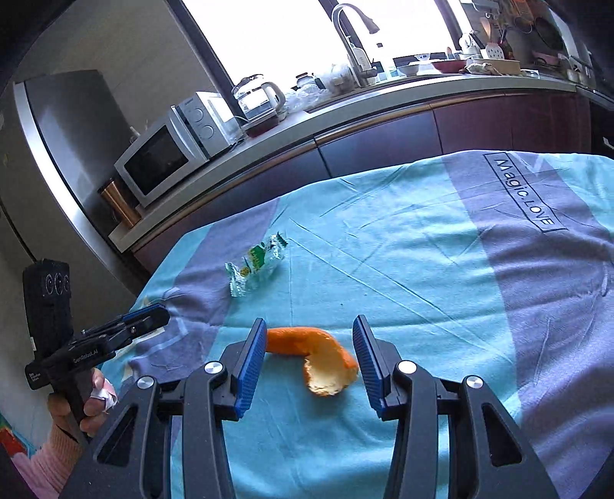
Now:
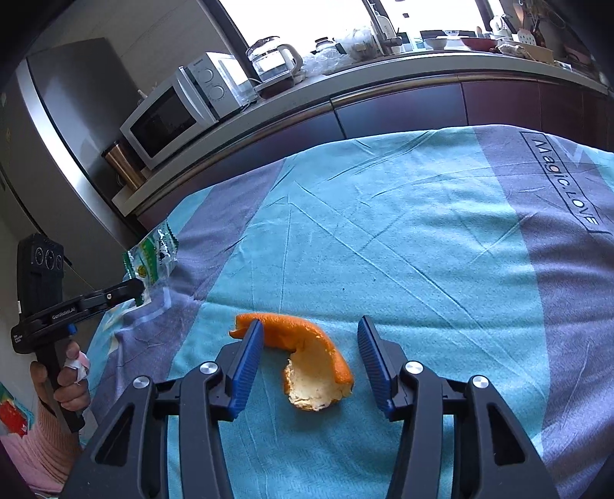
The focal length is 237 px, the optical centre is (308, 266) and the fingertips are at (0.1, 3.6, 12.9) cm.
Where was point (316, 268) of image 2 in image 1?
[318, 290]
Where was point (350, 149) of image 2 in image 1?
[336, 187]
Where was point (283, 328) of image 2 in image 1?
[298, 336]
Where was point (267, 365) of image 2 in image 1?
[287, 369]
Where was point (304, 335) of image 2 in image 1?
[316, 339]
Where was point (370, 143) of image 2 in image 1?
[353, 181]
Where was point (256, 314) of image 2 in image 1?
[274, 330]
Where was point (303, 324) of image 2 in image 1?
[315, 331]
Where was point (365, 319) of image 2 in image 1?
[359, 319]
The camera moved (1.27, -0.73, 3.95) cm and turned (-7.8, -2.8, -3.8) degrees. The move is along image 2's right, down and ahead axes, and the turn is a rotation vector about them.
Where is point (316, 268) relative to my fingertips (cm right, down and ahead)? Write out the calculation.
Same point in image 1: (318, 290)
Lens distortion: small
Corrected for the turn = (318, 290) rotated by (7.8, 2.8, 3.8) degrees = (329, 259)
Parallax in x = 329 − 316 = 13 px
Pixels from centre = 329 − 308 = 21 px
Depth = (focal length × move right − pixels from centre × move ahead) ÷ parallax = (237 × 1.27 − 21 × 3.95) ÷ 13 = (300.99 − 82.95) ÷ 13 = 218.04 ÷ 13 = 16.8 cm
Right of the camera = (x − centre x) × depth ÷ focal length = (316 − 308) × 16.8 ÷ 237 = 0.6 cm
Down from the camera = (y − centre y) × depth ÷ focal length = (268 − 266) × 16.8 ÷ 237 = 0.1 cm
From the fingertips = (right, down, depth) − fingertips = (0.6, 0.1, 16.8) − (0.1, 3.6, 12.9) = (0.5, -3.5, 3.9) cm
Between the fingers? no
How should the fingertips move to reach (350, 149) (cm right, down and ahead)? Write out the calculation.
Same point in image 1: (336, 187)
Lens distortion: too large to triangulate
Depth by eye ≈ 25.9 cm
Right of the camera ≈ 5.1 cm
Down from the camera ≈ -14.2 cm
From the fingertips = (right, down, depth) − fingertips = (5.1, -14.2, 25.9) − (0.1, 3.6, 12.9) = (5.0, -17.8, 13.0) cm
Between the fingers? no
